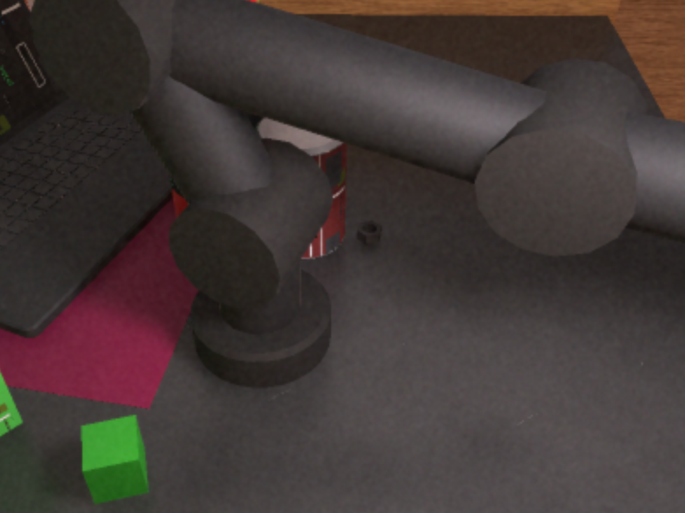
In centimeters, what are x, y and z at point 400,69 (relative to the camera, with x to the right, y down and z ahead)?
(2.9, -9.9, 36.6)

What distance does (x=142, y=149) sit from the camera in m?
0.694

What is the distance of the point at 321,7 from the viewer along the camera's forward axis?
1.000 meters

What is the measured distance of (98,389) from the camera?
47.4 centimetres

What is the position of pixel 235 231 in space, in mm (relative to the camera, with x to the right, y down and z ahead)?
(-63, -14, 396)

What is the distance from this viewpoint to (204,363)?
0.488m

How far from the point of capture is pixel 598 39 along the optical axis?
3.044 ft

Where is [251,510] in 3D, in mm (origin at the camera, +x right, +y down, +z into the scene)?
(-56, 152, 412)

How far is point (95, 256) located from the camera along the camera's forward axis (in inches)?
22.22

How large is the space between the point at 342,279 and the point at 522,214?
8.38 inches

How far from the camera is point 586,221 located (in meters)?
0.373

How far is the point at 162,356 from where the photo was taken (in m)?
0.499

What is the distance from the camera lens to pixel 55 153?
686 mm

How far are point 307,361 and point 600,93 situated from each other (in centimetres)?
24.6
